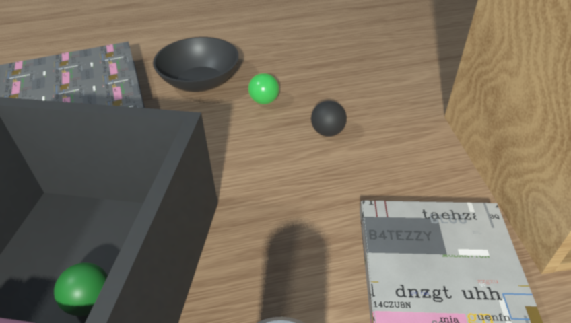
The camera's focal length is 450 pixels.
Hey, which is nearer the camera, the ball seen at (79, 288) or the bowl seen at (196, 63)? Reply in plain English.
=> Comparing the ball seen at (79, 288) and the bowl seen at (196, 63), the smaller distance from the camera belongs to the ball.
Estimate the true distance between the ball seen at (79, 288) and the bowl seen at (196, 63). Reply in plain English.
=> Between the ball seen at (79, 288) and the bowl seen at (196, 63), the distance is 38.7 cm.
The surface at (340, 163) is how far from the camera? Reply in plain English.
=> The estimated depth of the surface at (340, 163) from the camera is 51.3 cm.
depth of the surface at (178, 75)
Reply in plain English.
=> In this image, the depth of the surface at (178, 75) is roughly 64.1 cm.
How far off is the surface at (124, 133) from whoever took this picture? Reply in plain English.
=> From the viewpoint of this photo, the surface at (124, 133) is 40.5 cm away.
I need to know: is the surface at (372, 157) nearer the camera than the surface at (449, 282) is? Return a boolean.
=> False
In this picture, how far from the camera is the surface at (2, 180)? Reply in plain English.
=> The surface at (2, 180) appears at a camera distance of 42.2 cm.
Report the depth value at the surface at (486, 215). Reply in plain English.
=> The estimated depth of the surface at (486, 215) from the camera is 43.4 cm.
